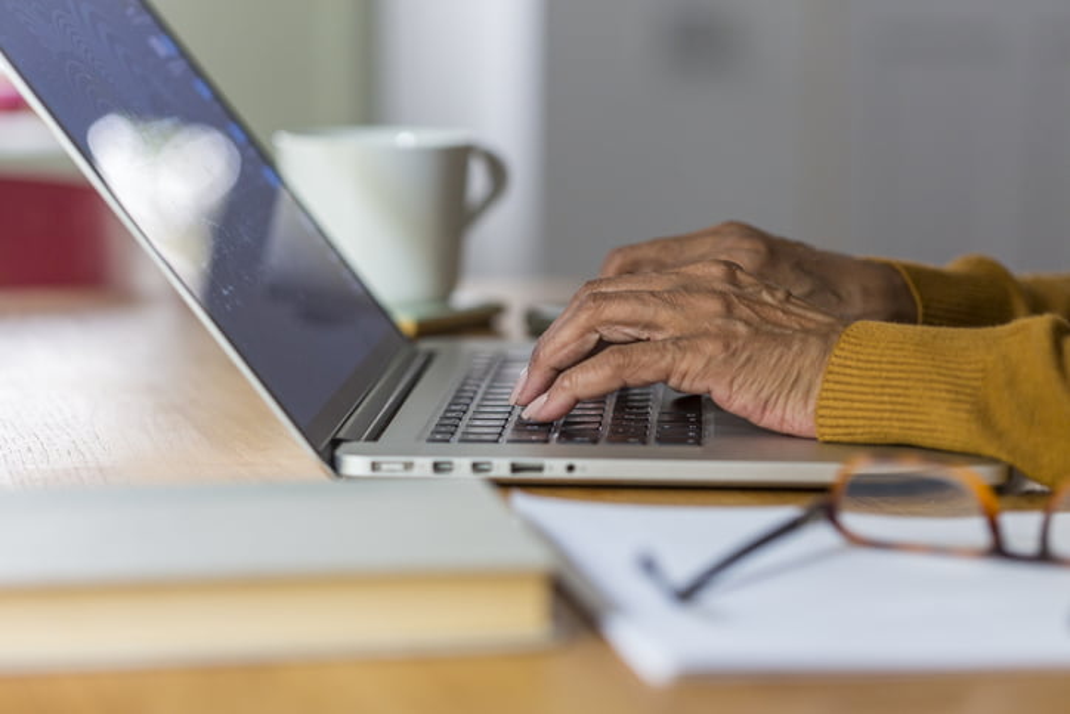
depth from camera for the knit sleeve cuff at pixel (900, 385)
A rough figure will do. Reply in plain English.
Its depth is about 806 millimeters.
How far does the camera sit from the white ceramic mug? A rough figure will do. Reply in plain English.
Close to 1132 millimeters.
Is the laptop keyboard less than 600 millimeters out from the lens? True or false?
False
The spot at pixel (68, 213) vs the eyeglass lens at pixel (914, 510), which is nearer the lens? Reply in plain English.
The eyeglass lens at pixel (914, 510) is closest.
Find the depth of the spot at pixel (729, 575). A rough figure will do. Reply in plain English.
Its depth is about 650 millimeters.
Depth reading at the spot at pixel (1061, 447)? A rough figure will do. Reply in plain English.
Somewhere near 782 millimeters.
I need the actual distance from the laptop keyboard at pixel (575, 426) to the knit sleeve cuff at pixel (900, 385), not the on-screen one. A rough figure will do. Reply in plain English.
approx 114 millimeters
